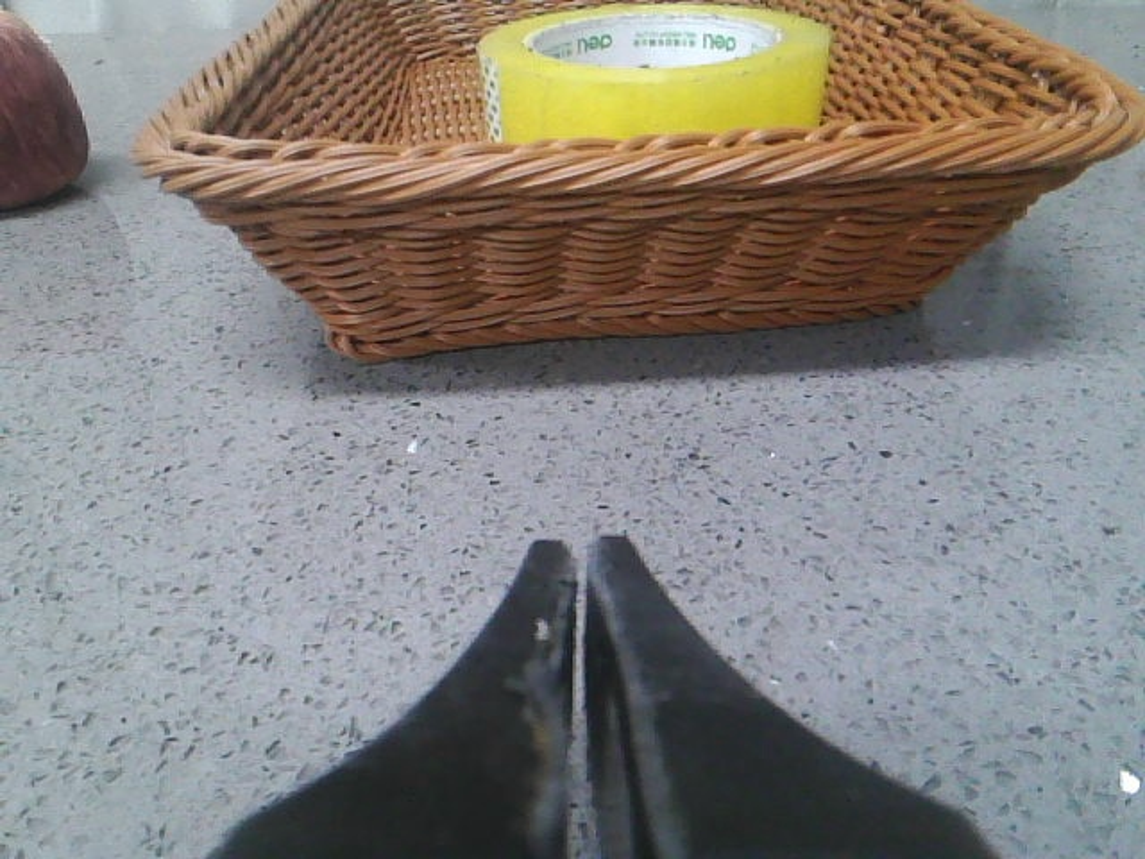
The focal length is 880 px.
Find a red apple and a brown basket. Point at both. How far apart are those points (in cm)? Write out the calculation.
Red apple: pixel (42, 120), depth ≈ 33.2 cm
Brown basket: pixel (467, 237), depth ≈ 20.9 cm
Offset across the image ≈ 18.4 cm
Depth offset = 33.2 - 20.9 = 12.3 cm
Total distance = √(offset across the image² + depth offset²) = √(18.4² + 12.3²) = 22.1 cm
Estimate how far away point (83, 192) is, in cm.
36.4
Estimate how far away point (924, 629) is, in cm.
16.8
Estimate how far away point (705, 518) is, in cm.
19.5
